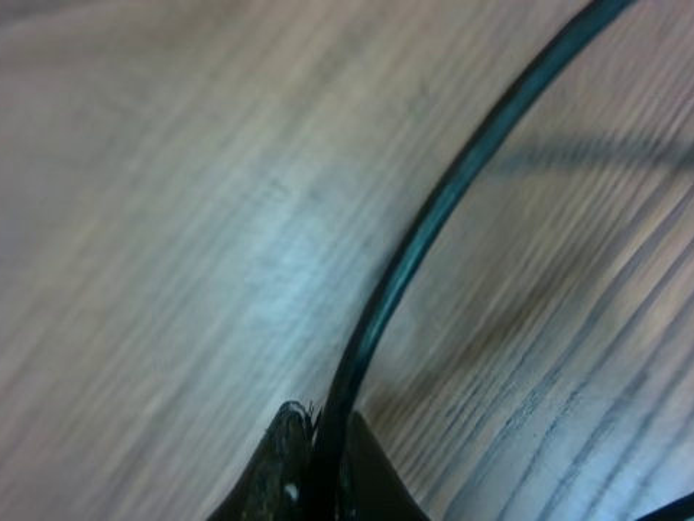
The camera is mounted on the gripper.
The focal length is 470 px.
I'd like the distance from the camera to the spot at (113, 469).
16.1 cm
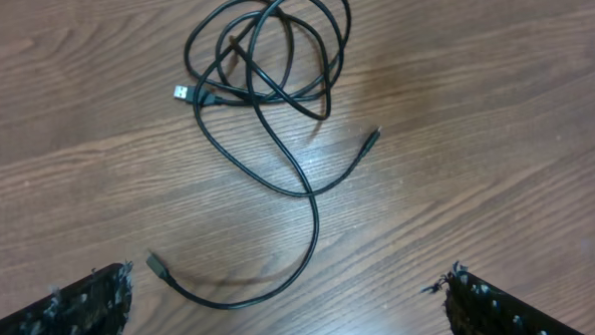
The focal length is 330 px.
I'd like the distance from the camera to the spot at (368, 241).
33.1 cm
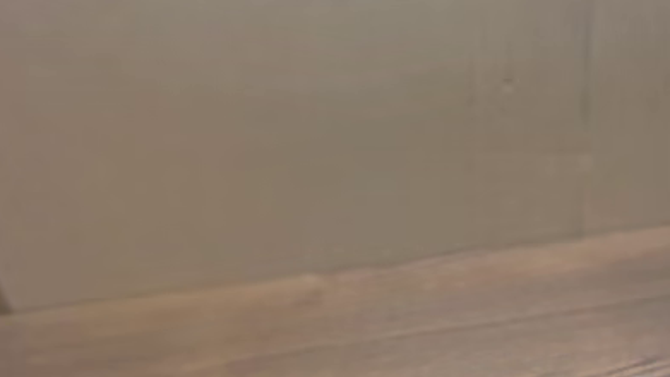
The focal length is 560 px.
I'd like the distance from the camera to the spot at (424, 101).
69.7 cm
